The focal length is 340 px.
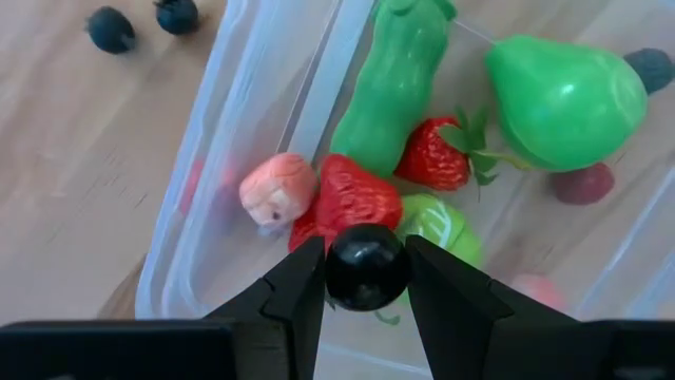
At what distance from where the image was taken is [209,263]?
0.547ft

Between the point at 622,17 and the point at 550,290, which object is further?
the point at 550,290

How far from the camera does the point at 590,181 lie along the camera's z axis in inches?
6.44

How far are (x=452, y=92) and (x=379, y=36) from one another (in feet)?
0.176

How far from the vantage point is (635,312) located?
0.226m

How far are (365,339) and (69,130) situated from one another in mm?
177

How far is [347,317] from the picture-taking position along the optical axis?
0.618 feet

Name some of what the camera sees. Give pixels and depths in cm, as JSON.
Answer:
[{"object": "green pear", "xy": [564, 100], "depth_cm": 12.1}, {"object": "small dark round berry", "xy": [366, 267], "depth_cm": 9.2}]

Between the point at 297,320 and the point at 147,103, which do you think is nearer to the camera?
the point at 297,320

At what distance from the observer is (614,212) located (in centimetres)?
19.7

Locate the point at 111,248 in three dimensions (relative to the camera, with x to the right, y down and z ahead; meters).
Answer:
(-0.108, 0.026, 0.159)

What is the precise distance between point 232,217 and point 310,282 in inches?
3.89

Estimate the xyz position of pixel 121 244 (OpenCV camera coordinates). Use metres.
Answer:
(-0.103, 0.024, 0.159)

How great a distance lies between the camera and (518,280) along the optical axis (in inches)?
7.85

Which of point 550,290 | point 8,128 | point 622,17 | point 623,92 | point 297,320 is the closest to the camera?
point 297,320

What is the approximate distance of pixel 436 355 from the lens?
82 millimetres

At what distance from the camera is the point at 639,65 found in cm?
14.4

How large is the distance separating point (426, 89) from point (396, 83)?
0.043 feet
